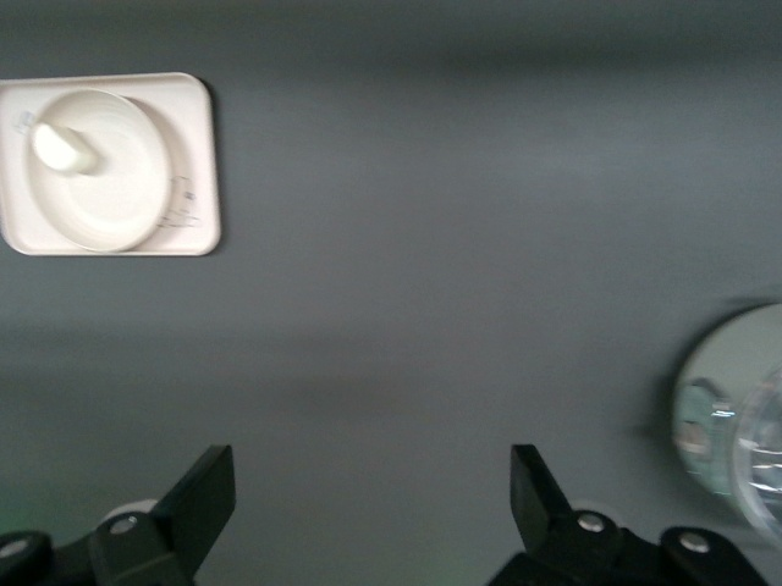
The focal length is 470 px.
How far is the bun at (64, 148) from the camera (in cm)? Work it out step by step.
Real span ≈ 5.7 cm
Opposite edges: (59, 172), (69, 128)
Apparent span = √((69 - 59)² + (172 - 128)²) = 45 px
Distance = focal length · real span / apparent span = 470 · 5.7 / 45 = 59.5 cm
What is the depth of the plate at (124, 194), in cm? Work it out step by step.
Real span ≈ 20.3 cm
Opposite edges: (98, 89), (98, 250)
Apparent span = 250 - 89 = 161 px
Distance = focal length · real span / apparent span = 470 · 20.3 / 161 = 59.3 cm
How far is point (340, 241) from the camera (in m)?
0.58
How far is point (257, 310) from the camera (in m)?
0.61
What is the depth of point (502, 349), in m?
0.59
